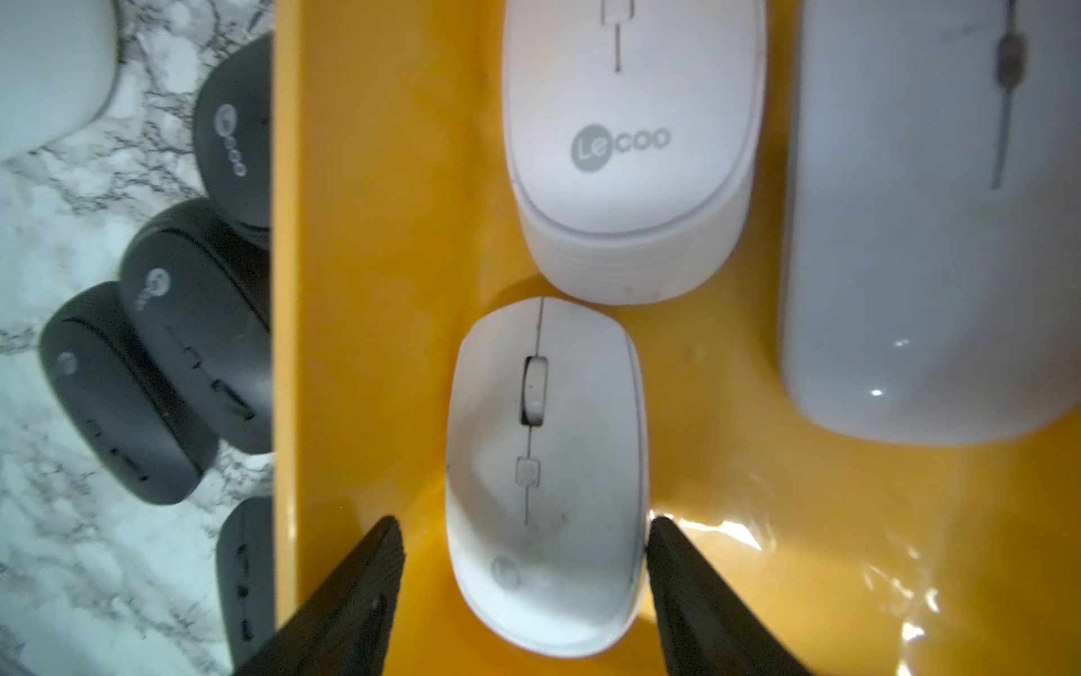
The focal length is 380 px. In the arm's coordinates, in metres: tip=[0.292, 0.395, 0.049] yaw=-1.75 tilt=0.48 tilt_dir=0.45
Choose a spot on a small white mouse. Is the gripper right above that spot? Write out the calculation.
Small white mouse: at (547, 468)
Going straight down, the gripper lands at: (530, 545)
Offset right in the picture ≈ 0.005 m
Offset up in the picture ≈ 0.020 m
Picture right, in the arm's axes = (cos(yaw), sin(yaw)) = (cos(-1.75), sin(-1.75)) = (-0.178, -0.984)
Picture up, in the arm's axes = (-sin(yaw), cos(yaw)) = (0.984, -0.178)
Move = offset right · picture right + offset up · picture up = 0.005 · (-0.178, -0.984) + 0.020 · (0.984, -0.178) = (0.019, -0.008) m
Goal = tip + move = (0.292, 0.395) + (0.019, -0.008) = (0.311, 0.387) m
Length of the move = √(0.019² + (-0.008)²) = 0.021 m
Lined up (within 0.02 m)? 0.021 ≥ 0.02, so no
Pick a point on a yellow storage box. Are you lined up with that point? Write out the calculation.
Yellow storage box: at (362, 292)
Going straight down, the gripper lands at: (530, 545)
Offset right in the picture ≈ -0.033 m
Offset up in the picture ≈ 0.059 m
Picture right, in the arm's axes = (cos(yaw), sin(yaw)) = (cos(-1.75), sin(-1.75)) = (-0.178, -0.984)
Picture up, in the arm's axes = (-sin(yaw), cos(yaw)) = (0.984, -0.178)
Move = offset right · picture right + offset up · picture up = -0.033 · (-0.178, -0.984) + 0.059 · (0.984, -0.178) = (0.064, 0.022) m
Goal = tip + move = (0.292, 0.395) + (0.064, 0.022) = (0.356, 0.417) m
Length of the move = √(0.064² + 0.022²) = 0.068 m
Lined up (within 0.02 m)? 0.068 ≥ 0.02, so no
